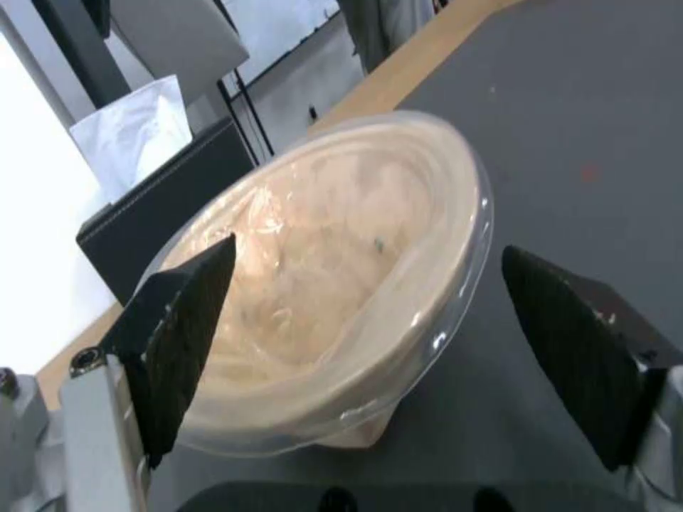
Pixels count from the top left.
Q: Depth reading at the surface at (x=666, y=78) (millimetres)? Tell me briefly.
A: The camera is 207 millimetres from the surface at (x=666, y=78).
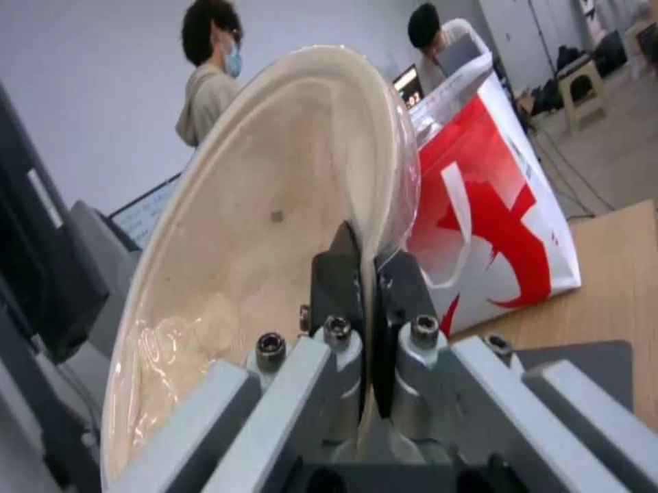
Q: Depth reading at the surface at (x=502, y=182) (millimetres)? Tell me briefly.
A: The camera is 511 millimetres from the surface at (x=502, y=182).
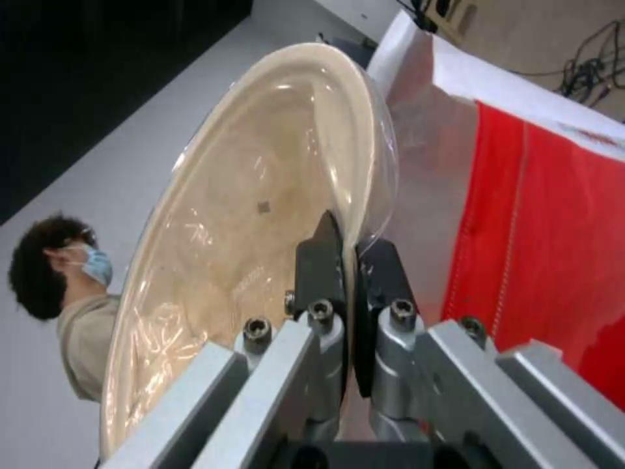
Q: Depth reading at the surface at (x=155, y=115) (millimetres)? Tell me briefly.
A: The camera is 4220 millimetres from the surface at (x=155, y=115).
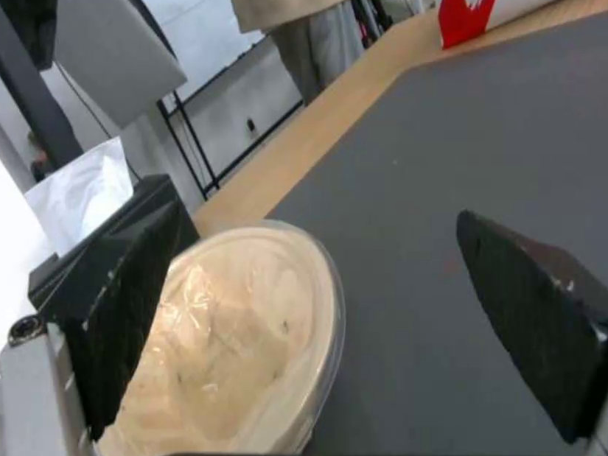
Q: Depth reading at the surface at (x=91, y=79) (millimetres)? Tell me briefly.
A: The camera is 1589 millimetres from the surface at (x=91, y=79).
